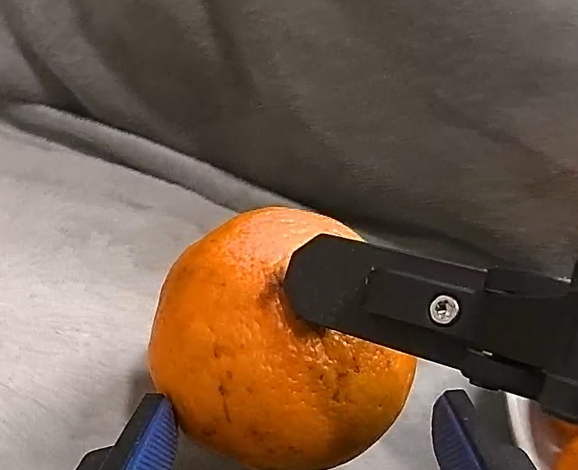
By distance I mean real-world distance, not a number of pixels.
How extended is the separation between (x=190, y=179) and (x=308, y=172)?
0.195ft

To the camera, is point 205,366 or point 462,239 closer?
point 205,366

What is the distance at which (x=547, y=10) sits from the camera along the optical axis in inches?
7.22

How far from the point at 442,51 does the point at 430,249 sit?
12.4 centimetres

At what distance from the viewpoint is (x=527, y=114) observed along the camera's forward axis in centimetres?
21.4

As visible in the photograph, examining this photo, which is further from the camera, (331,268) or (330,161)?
(330,161)

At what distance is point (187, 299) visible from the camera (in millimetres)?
120

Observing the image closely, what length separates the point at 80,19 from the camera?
0.660ft

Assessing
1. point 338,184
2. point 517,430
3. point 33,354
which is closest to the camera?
point 33,354

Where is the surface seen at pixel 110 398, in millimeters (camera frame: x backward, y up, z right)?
(-157, -54, -61)

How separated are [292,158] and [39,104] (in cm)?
13.3

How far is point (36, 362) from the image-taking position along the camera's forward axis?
0.505 ft

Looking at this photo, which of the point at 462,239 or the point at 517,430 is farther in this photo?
the point at 462,239

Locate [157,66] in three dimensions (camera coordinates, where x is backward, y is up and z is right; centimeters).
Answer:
(-21.6, 7.7, -6.0)

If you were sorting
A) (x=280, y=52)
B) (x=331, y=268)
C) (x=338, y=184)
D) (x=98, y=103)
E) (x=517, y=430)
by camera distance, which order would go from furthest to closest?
(x=338, y=184) > (x=98, y=103) > (x=280, y=52) > (x=517, y=430) > (x=331, y=268)

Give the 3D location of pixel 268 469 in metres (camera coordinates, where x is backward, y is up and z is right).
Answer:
(-0.116, -0.058, -0.005)

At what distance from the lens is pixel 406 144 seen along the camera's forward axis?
232mm

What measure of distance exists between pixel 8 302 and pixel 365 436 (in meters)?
0.133

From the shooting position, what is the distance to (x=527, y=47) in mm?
194

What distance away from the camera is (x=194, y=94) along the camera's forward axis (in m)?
0.227

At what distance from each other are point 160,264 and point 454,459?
14.6 cm

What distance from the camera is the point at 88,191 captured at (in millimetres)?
219
